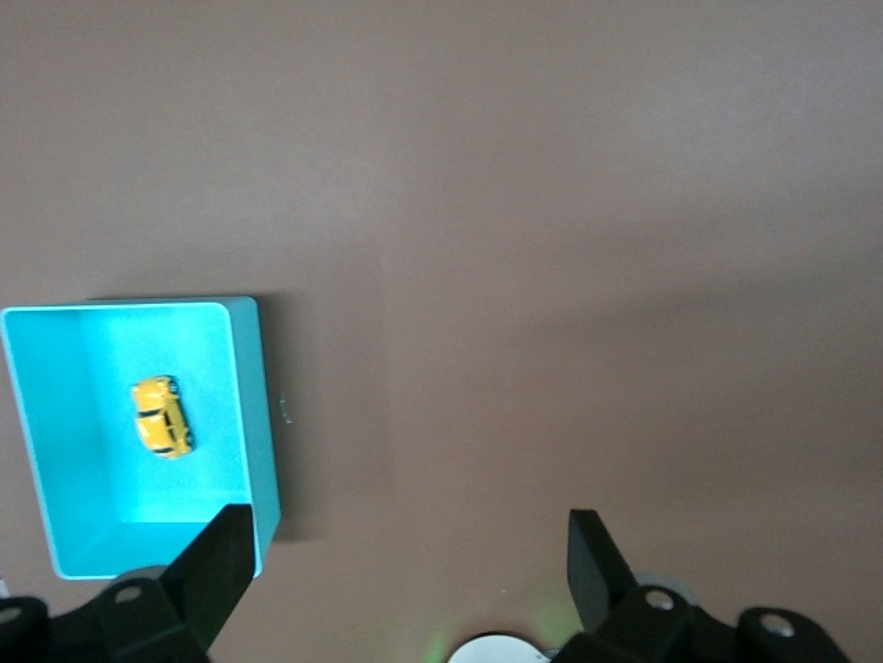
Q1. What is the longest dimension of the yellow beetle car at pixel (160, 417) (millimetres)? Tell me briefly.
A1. Maybe 102 mm.

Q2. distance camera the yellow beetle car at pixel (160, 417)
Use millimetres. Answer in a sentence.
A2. Its depth is about 640 mm.

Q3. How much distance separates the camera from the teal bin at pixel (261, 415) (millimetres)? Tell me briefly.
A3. 636 mm or so.

